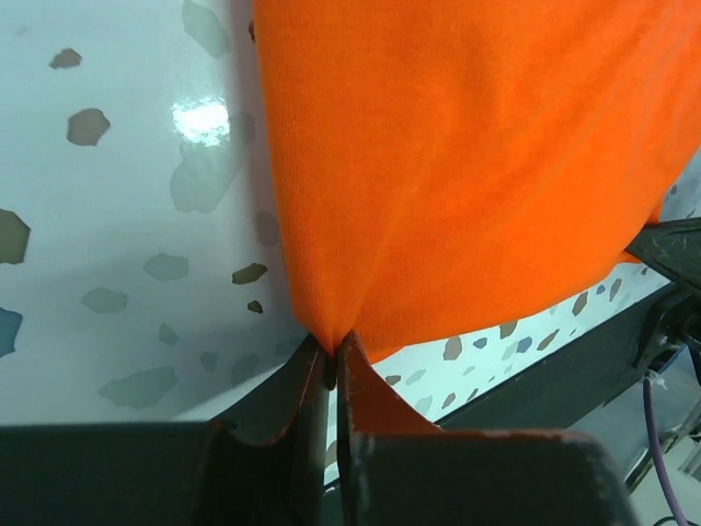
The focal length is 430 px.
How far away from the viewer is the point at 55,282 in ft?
0.314

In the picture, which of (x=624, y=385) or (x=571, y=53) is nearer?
(x=571, y=53)

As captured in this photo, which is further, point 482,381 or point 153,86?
point 482,381

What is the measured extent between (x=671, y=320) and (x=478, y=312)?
0.282 m

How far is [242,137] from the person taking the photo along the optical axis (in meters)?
0.103

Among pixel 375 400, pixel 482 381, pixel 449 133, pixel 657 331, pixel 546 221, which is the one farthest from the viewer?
pixel 657 331

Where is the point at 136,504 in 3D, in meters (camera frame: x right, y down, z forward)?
(-0.016, 0.017, 0.030)

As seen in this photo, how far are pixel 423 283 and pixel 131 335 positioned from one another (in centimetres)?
9.6

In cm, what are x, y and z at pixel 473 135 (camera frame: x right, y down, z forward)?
(3.7, -4.2, 13.7)

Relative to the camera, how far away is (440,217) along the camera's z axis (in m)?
0.147

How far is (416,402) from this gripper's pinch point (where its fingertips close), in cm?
8.6

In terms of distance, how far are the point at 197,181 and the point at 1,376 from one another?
0.212 ft

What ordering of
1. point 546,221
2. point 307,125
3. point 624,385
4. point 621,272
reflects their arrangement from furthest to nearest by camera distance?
point 624,385
point 621,272
point 546,221
point 307,125

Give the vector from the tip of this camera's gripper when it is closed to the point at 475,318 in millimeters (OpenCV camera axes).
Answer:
(60, -2, 39)

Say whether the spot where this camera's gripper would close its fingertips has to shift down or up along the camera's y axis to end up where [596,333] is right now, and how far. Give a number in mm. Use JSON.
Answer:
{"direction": "down", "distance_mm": 23}

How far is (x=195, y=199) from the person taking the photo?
10.4 cm

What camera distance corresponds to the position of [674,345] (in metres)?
0.441

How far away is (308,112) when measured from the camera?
0.344 feet

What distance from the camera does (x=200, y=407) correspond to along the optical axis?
0.137 metres

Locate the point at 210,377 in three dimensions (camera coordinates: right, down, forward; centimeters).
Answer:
(-4.6, 3.5, 13.3)

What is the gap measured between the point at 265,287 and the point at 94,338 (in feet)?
0.150

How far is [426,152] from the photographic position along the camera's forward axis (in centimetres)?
12.9

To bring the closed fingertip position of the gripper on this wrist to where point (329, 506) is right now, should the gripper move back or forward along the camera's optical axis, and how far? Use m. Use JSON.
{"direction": "forward", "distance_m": 0.061}

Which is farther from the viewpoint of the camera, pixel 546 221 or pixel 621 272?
pixel 621 272

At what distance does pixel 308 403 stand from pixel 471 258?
9.7 centimetres

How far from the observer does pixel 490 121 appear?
13.6 centimetres

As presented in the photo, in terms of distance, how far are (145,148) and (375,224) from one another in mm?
66
